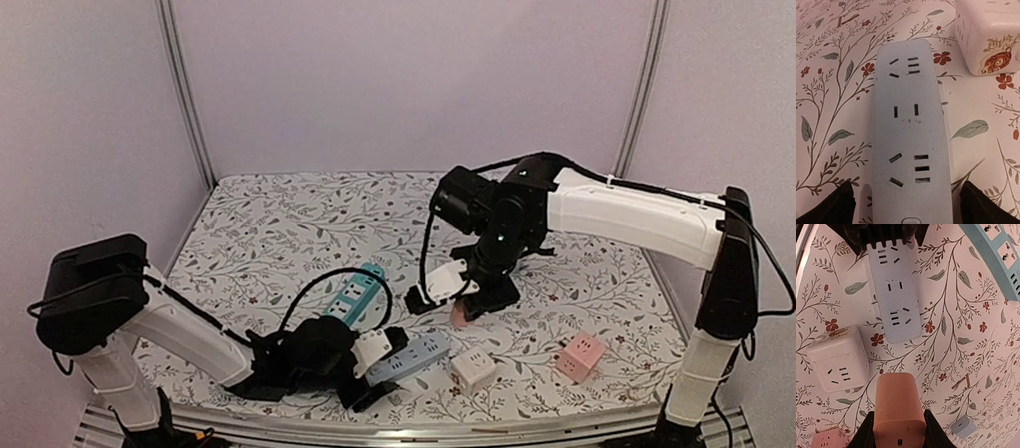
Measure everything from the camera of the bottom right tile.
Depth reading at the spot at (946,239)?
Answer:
0.190 m
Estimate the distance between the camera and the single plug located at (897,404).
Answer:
0.076 m
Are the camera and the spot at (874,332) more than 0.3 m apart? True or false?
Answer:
False
